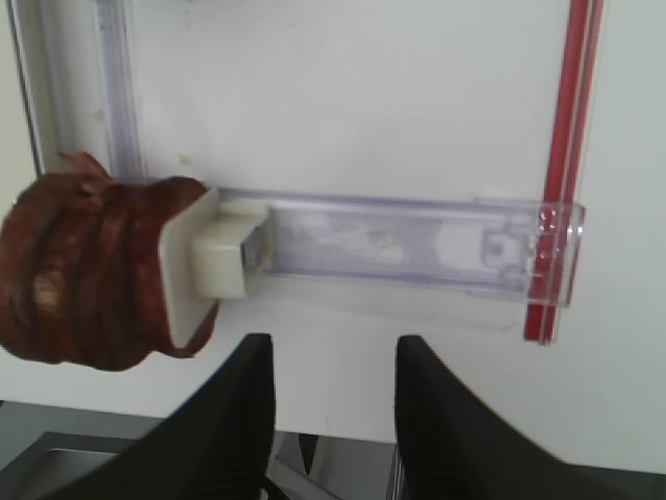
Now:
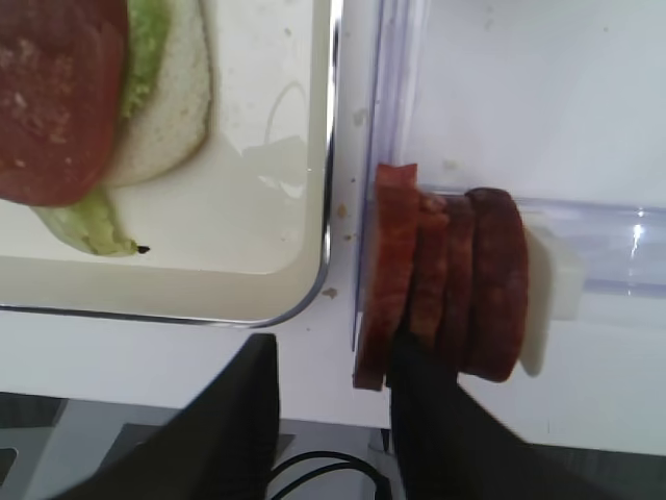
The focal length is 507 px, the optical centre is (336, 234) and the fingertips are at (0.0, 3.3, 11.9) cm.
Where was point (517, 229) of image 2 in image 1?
[170, 210]
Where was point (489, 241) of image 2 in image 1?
[141, 221]
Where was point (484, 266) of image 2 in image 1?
[132, 244]
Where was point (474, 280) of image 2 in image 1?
[122, 257]
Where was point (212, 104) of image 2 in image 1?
out of view
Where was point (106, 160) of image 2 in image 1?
out of view
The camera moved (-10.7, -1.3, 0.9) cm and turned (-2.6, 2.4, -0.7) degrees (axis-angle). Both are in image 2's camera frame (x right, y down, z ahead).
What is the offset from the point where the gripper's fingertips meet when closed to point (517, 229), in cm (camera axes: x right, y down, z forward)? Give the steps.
Match in image 1: (170, 210)
Lens distortion: small
Without the rotation = (170, 210) rotated by (2.6, -2.4, 0.7) degrees = (146, 184)
Disparity in x = 146 - 517 = -371 px
Pixels from centre = 146 - 336 = -190 px
Depth = (focal length * move right - pixels from centre * move ahead) / disparity = (507 * (-10.7) - (-190) * 0.9) / (-371) = (-5424.9 - (-171)) / (-371) = -5253.9 / (-371) = 14.2 cm
Right of the camera = (x - centre x) * depth / focal length = (517 - 336) * 14.2 / 507 = 5.1 cm
Down from the camera = (y - centre y) * depth / focal length = (229 - 234) * 14.2 / 507 = -0.1 cm
From the fingertips = (right, down, depth) - fingertips = (5.1, -0.1, 14.2) - (0.0, 3.3, 11.9) = (5.1, -3.4, 2.3) cm
Between the fingers? no
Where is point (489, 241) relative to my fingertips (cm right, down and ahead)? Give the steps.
Match in image 1: (141, 221)
Lens distortion: small
Without the rotation = (141, 221) rotated by (2.6, -2.4, 0.7) degrees = (116, 195)
Disparity in x = 116 - 489 = -373 px
Pixels from centre = 116 - 336 = -220 px
Depth = (focal length * move right - pixels from centre * move ahead) / disparity = (507 * (-10.7) - (-220) * 0.9) / (-373) = (-5424.9 - (-198)) / (-373) = -5226.9 / (-373) = 14.0 cm
Right of the camera = (x - centre x) * depth / focal length = (489 - 336) * 14.0 / 507 = 4.2 cm
Down from the camera = (y - centre y) * depth / focal length = (241 - 234) * 14.0 / 507 = 0.2 cm
From the fingertips = (right, down, depth) - fingertips = (4.2, 0.2, 14.0) - (0.0, 3.3, 11.9) = (4.2, -3.1, 2.1) cm
Between the fingers? no
